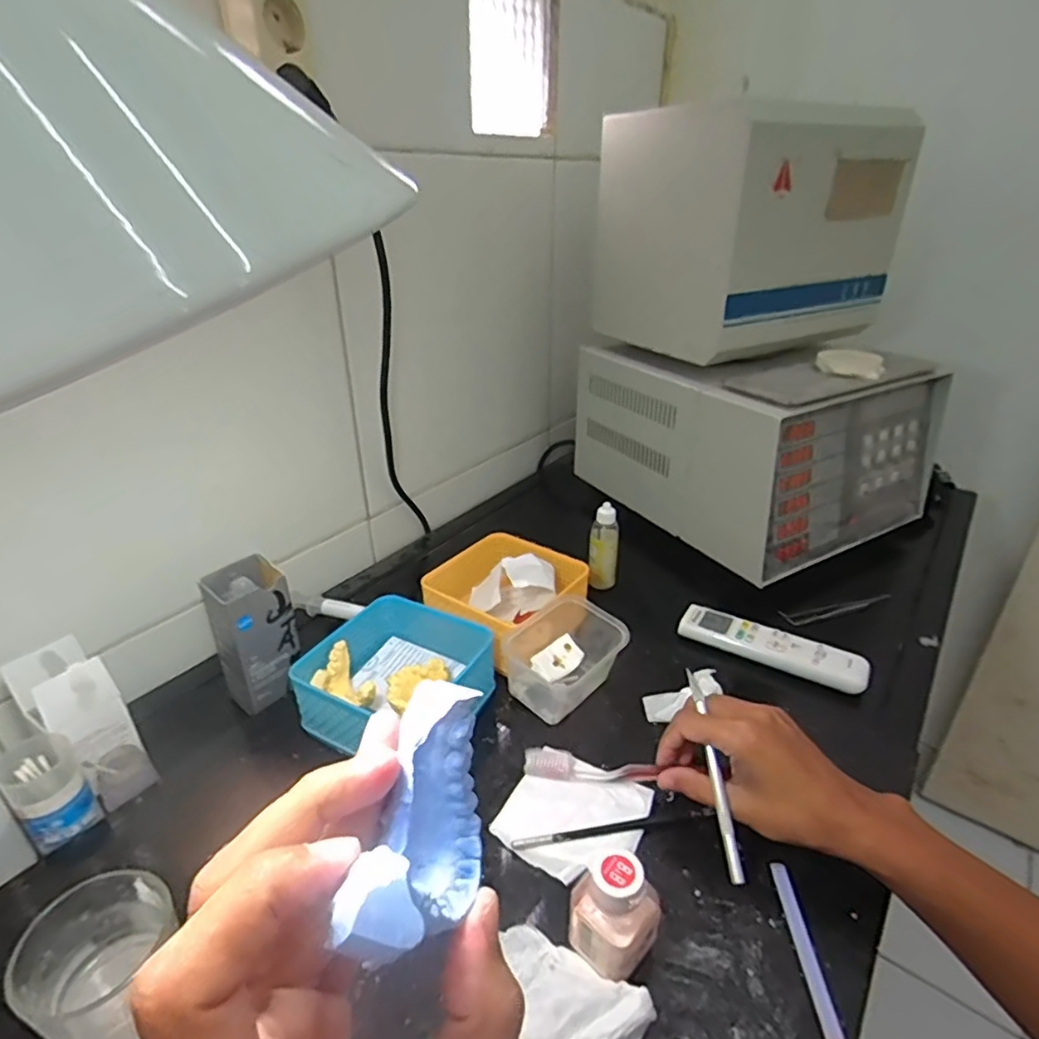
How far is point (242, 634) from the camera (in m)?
0.523
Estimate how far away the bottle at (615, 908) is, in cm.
35.8
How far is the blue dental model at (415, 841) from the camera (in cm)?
16.0
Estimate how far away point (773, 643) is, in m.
0.620
